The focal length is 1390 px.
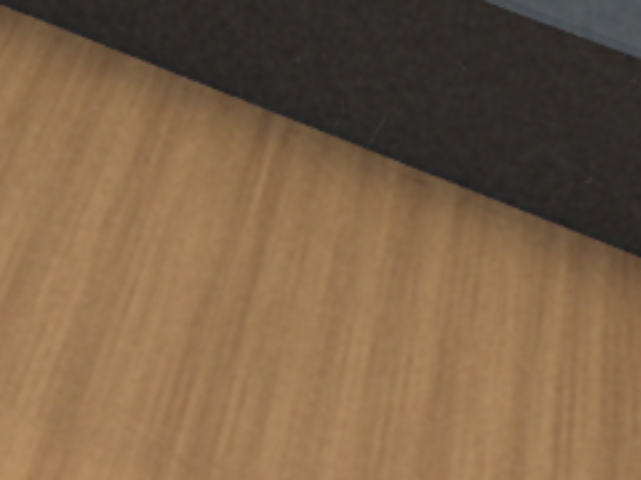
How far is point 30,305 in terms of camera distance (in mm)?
170

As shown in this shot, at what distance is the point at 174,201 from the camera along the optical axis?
0.608ft

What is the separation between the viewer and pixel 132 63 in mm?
203

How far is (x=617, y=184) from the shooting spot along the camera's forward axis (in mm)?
182
